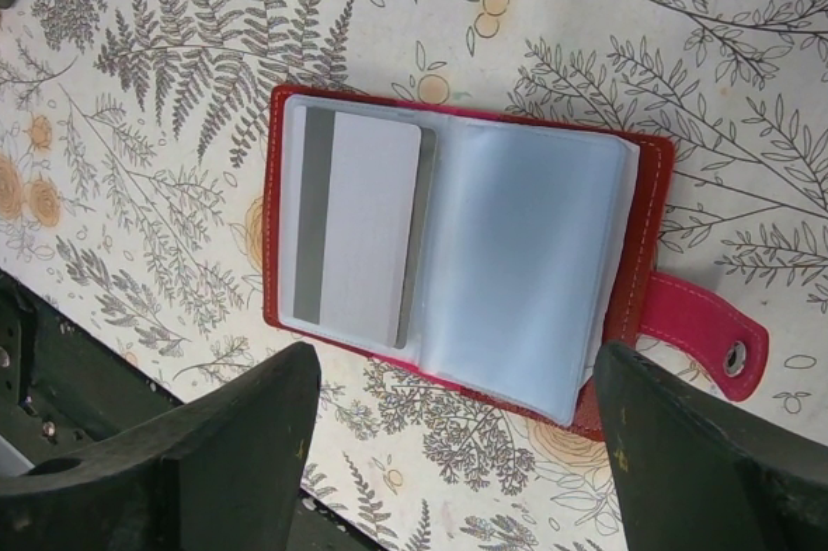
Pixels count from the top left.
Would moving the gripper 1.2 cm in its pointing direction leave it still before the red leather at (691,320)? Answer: yes
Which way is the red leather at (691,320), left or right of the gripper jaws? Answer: right
